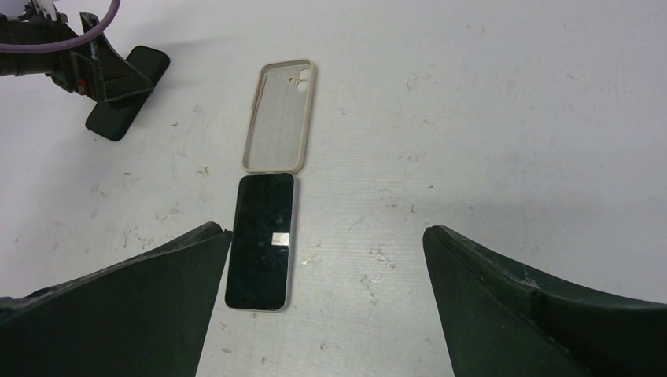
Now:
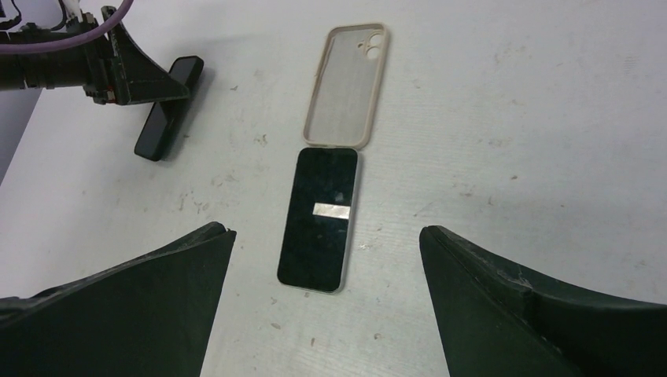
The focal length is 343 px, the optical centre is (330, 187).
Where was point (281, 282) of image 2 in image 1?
[230, 306]
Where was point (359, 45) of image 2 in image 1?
[290, 79]
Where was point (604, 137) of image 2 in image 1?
[498, 146]
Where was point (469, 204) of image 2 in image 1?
[395, 214]
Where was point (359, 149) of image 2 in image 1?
[295, 173]
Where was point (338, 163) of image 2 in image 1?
[276, 188]
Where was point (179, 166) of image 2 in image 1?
[121, 203]
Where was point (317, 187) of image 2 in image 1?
[258, 211]
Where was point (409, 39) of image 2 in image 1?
[333, 72]
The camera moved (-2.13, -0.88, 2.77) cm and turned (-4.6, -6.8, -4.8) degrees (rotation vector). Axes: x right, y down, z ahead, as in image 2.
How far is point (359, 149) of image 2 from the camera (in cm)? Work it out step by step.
In image 1: (295, 173)
Lens distortion: small
With the camera's turn undone = (295, 173) rotated by (4.6, 6.8, 4.8) degrees = (338, 144)
Parallax in x = 338 - 359 = -21 px
Pixels from centre = 338 - 330 = 8 px
Depth = (focal length * move right - pixels from centre * move ahead) / parallax = (343 * (-2.13) - 8 * 2.77) / (-21) = (-730.59 - 22.16) / (-21) = -752.75 / (-21) = 35.8 cm
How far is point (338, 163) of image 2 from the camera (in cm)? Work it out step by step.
In image 1: (276, 188)
Lens distortion: small
With the camera's turn undone = (276, 188) rotated by (4.6, 6.8, 4.8) degrees = (318, 158)
Parallax in x = 318 - 338 = -20 px
Pixels from centre = 318 - 330 = -12 px
Depth = (focal length * move right - pixels from centre * move ahead) / parallax = (343 * (-2.13) - (-12) * 2.77) / (-20) = (-730.59 - (-33.24)) / (-20) = -697.35 / (-20) = 34.9 cm
